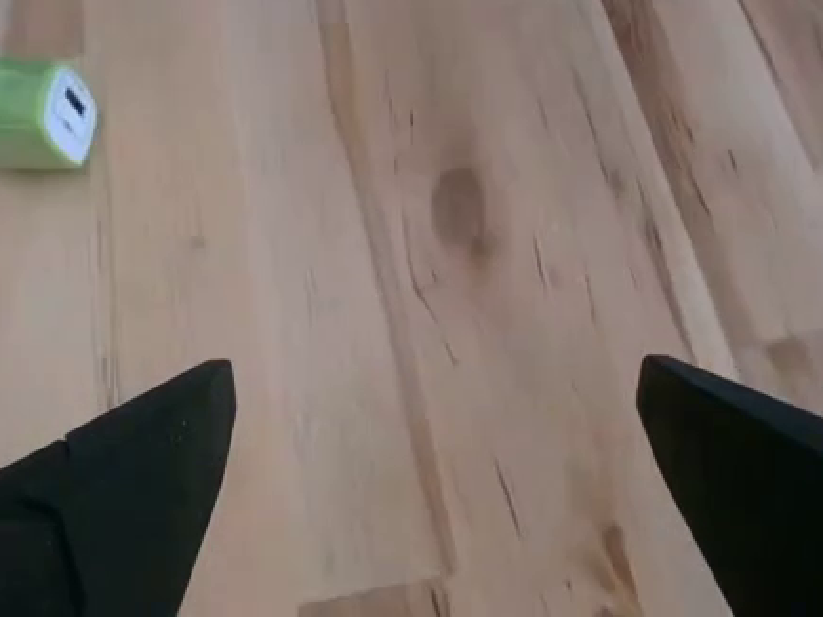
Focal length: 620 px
Prompt: How far in front of the tool tip does the green charger sit along the approach axis, ignoring sideways offset?
Response: 0.092m

Prompt: How far do I need to slide sideways to line up with the green charger?
Response: left: 0.123m

Prompt: From the wrist camera's point of view, how high or low is the green charger relative to the gripper's aim?
Response: up: 0.039m

